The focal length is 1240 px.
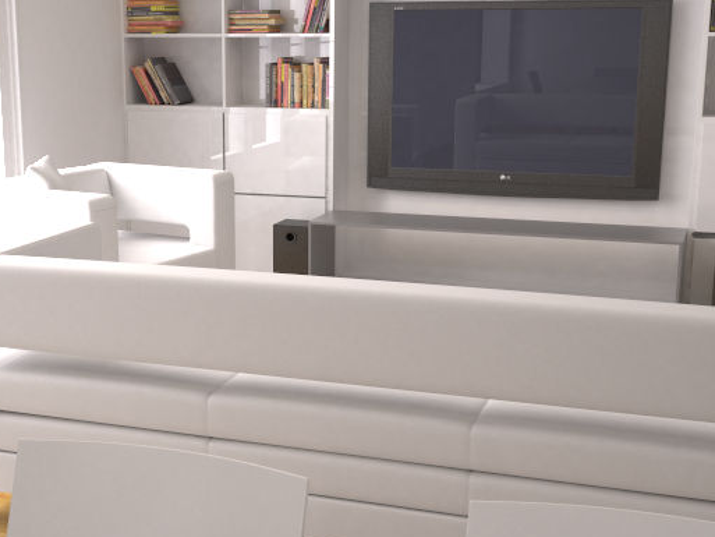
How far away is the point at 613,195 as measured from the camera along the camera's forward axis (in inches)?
277

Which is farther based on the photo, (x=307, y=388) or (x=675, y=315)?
(x=307, y=388)

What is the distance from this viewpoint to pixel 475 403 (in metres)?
3.41

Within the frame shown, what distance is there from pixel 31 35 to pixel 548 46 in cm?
281

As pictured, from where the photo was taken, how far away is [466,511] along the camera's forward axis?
329 cm

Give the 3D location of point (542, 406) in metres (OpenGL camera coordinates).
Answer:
(0.50, -0.37, -3.38)

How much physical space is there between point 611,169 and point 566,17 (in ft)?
2.83

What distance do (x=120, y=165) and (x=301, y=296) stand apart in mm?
2981

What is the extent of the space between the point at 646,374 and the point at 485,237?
14.1 feet

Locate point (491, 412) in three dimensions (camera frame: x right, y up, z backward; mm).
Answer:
(356, -385, -3342)

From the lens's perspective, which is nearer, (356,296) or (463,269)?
(356,296)

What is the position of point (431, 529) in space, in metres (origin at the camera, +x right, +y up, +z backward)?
(0.20, -0.70, -3.32)

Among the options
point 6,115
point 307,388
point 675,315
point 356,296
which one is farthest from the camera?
point 6,115

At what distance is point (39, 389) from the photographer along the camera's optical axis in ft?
11.9

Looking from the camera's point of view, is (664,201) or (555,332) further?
(664,201)

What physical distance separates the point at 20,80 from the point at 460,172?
254cm

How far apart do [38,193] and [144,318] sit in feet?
6.08

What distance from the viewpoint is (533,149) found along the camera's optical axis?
7.10m

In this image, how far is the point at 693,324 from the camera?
3.02m

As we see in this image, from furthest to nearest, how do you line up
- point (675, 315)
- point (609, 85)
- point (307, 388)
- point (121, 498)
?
point (609, 85) → point (307, 388) → point (675, 315) → point (121, 498)

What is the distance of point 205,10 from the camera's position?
760cm

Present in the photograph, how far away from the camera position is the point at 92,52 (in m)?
7.15

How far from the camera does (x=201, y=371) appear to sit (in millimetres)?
3655
